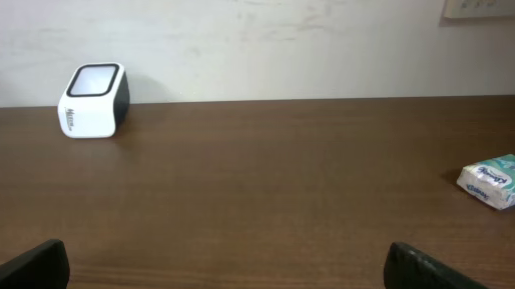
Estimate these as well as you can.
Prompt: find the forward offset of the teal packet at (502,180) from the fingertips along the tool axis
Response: The approach depth from the fingertips to the teal packet at (502,180) is about 22.3 centimetres.

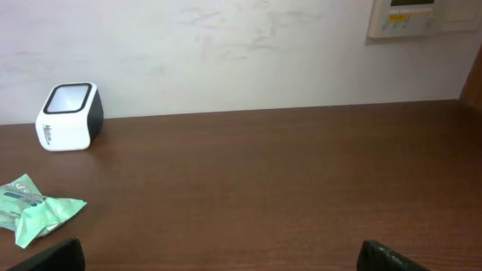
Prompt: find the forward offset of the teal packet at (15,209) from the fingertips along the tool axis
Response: The approach depth from the fingertips to the teal packet at (15,209) is about 19.4 centimetres.

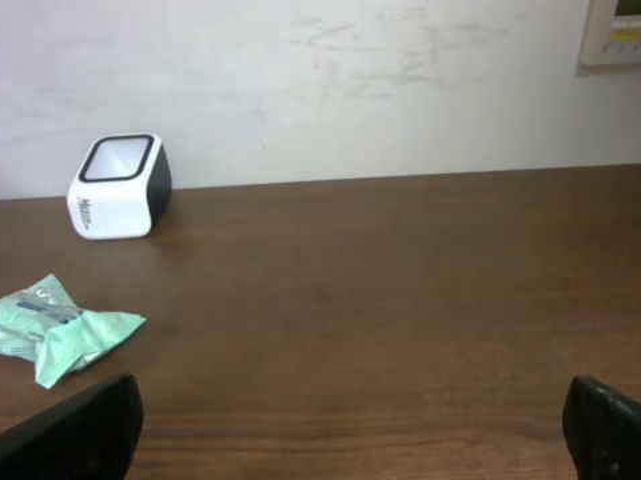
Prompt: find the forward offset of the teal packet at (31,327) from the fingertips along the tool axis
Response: The approach depth from the fingertips to the teal packet at (31,327) is about 19.5 centimetres.

